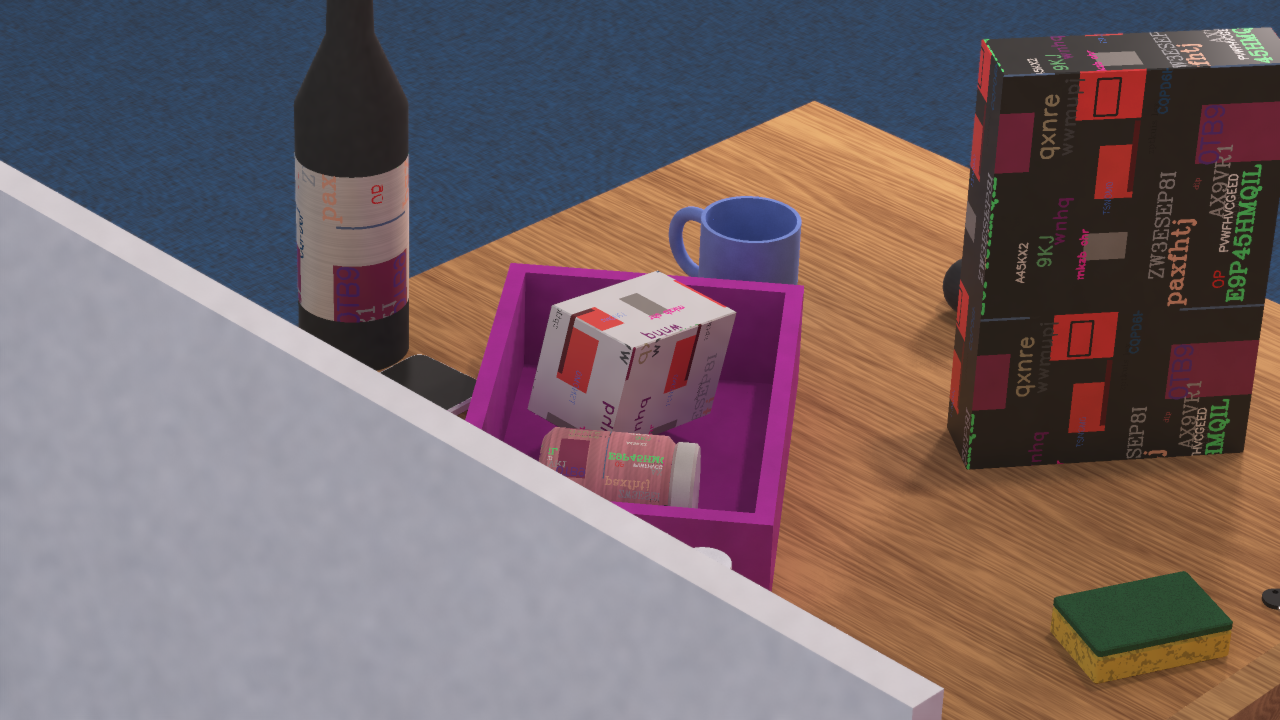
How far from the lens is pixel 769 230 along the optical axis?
2.39 m

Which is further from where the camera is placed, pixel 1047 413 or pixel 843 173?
pixel 843 173

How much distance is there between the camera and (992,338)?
2.17 m

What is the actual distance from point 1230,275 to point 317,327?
61.3 cm

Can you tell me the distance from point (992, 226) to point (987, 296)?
0.05m

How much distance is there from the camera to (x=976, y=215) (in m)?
2.16

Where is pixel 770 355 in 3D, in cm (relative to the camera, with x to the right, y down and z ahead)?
(8.9, -0.3, 229.6)

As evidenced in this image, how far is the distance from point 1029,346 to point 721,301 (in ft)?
0.72

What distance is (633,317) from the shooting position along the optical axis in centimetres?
214.8

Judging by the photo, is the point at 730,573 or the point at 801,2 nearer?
the point at 730,573

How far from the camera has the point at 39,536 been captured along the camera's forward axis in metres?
1.86

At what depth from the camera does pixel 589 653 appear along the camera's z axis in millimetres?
1536

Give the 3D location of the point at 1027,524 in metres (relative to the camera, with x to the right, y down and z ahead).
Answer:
(0.249, 0.106, 2.169)

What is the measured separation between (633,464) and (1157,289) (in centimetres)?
37.0

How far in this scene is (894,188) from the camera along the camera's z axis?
257.2 cm

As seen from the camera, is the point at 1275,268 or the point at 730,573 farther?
the point at 1275,268

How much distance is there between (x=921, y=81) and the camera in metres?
4.68

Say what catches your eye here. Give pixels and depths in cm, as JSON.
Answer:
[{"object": "box", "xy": [632, 357], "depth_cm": 211.1}]
